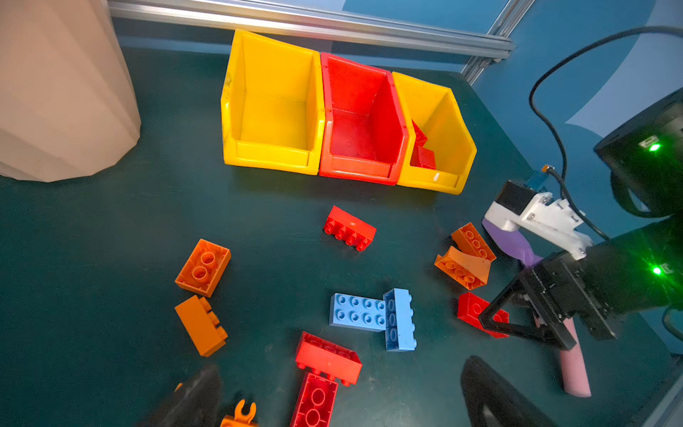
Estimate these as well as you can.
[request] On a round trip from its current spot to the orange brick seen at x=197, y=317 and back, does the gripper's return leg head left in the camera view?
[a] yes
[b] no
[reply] [b]
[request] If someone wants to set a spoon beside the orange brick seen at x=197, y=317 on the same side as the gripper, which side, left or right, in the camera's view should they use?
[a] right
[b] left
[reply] [a]
